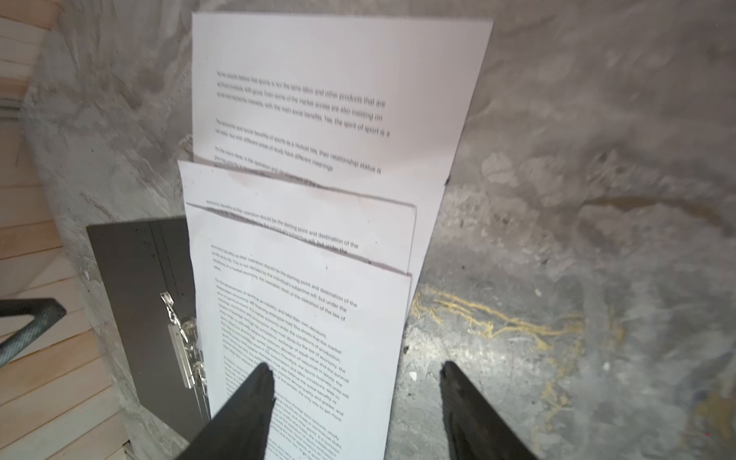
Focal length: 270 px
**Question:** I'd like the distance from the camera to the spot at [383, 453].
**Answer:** 19.4 cm

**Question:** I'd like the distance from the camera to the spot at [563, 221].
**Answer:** 11.3 cm

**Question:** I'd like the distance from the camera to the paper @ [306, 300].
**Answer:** 19.7 cm

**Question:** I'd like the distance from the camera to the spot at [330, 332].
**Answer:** 19.1 cm

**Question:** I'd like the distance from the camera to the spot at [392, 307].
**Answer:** 16.3 cm

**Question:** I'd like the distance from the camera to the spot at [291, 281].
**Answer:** 20.0 cm

